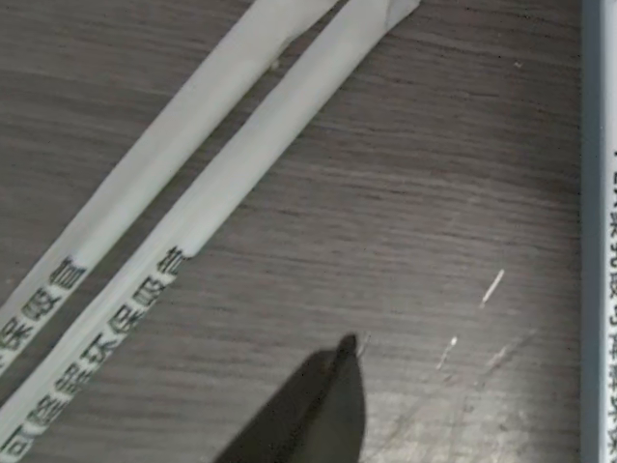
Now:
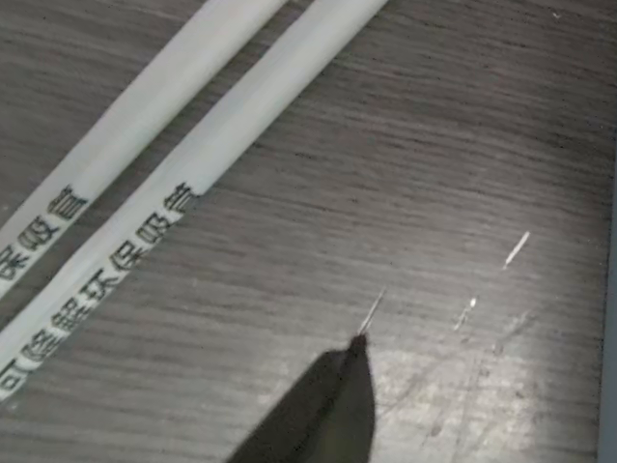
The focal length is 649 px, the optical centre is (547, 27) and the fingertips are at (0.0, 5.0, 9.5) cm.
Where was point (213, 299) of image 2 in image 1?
[207, 355]
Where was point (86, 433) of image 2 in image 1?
out of view
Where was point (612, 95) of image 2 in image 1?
[574, 135]
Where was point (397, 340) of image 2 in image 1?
[383, 382]
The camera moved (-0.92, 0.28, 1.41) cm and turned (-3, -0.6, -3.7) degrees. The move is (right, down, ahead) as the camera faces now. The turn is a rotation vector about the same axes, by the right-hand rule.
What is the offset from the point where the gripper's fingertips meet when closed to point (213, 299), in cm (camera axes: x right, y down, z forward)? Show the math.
Match in image 1: (207, 355)
Lens distortion: small
Without the rotation = (207, 355) rotated by (3, 0.6, 3.7) degrees = (205, 290)
Shift in y = 290 − 299 = -9 px, too small to triangulate
Depth by eye ≈ 15.0 cm
Right of the camera ≈ -7.8 cm
Down from the camera ≈ 5.9 cm
Offset = (right, down, depth) − fingertips = (-7.8, 5.9, 15.0) − (0.0, 5.0, 9.5) = (-7.8, 0.9, 5.5) cm
Would the fingertips close on that exact spot? no
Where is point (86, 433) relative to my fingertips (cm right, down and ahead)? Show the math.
Match in image 1: out of view, so can't triangulate
Depth by eye ≈ 14.3 cm
Right of the camera ≈ -10.2 cm
Down from the camera ≈ 8.4 cm
Offset = (right, down, depth) − fingertips = (-10.2, 8.4, 14.3) − (0.0, 5.0, 9.5) = (-10.2, 3.4, 4.8) cm
Would the fingertips close on that exact spot? no
